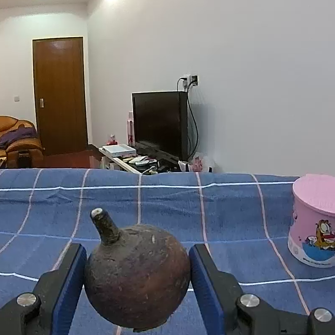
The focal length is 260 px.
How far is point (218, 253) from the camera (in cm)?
29.2
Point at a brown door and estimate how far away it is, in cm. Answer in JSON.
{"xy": [59, 95], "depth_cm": 414.6}
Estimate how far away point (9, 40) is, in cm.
349.4
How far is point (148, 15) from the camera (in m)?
1.954
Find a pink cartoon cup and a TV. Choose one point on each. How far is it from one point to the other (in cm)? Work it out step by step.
Pink cartoon cup: pixel (327, 221), depth ≈ 21.9 cm
TV: pixel (160, 122), depth ≈ 179.1 cm
Gap in the image plane ≈ 46.5 cm
Depth gap = 179.1 - 21.9 = 157.2 cm
Total distance = √(gap in the image plane² + depth gap²) = √(46.5² + 157.2²) = 163.9 cm
